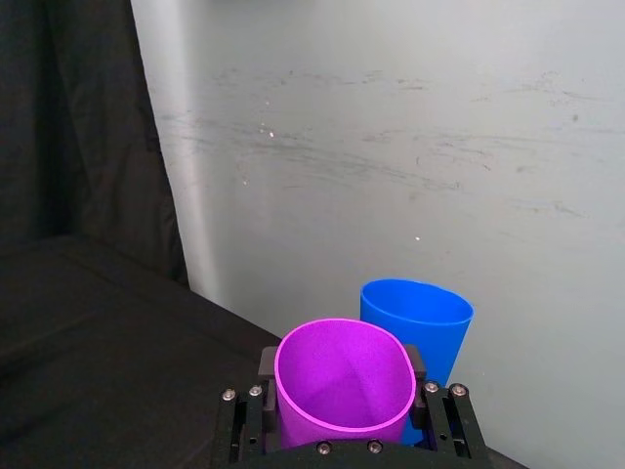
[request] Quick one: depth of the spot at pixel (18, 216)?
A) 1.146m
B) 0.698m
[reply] B
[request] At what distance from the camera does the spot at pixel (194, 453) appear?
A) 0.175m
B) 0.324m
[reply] B
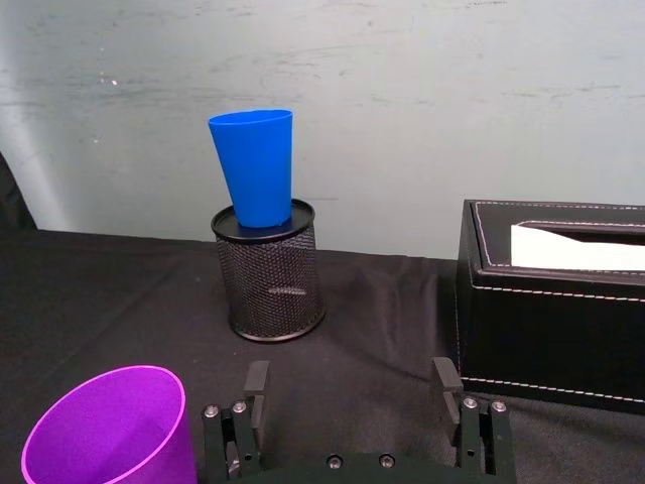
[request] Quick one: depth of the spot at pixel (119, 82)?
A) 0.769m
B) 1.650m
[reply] A
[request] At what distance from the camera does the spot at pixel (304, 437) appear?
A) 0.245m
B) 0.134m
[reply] A
